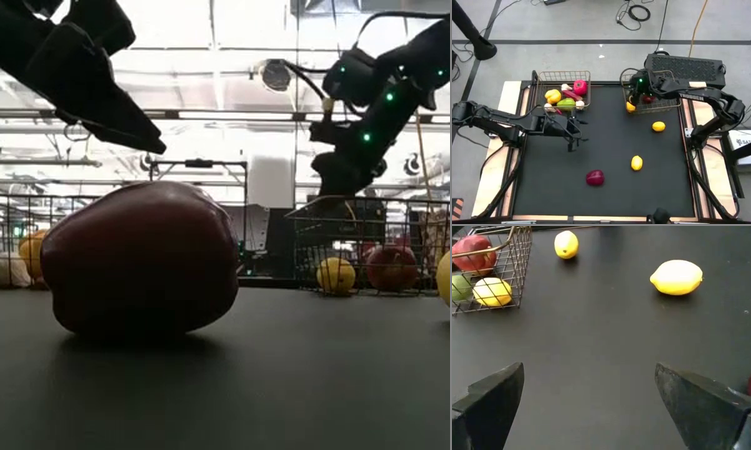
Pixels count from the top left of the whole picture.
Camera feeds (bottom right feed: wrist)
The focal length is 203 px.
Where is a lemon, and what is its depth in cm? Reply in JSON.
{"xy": [492, 291], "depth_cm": 34.8}
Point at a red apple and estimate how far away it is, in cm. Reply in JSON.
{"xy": [466, 245], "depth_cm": 40.1}
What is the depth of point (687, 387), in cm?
7.9
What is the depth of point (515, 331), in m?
0.34
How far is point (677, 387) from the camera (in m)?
0.08
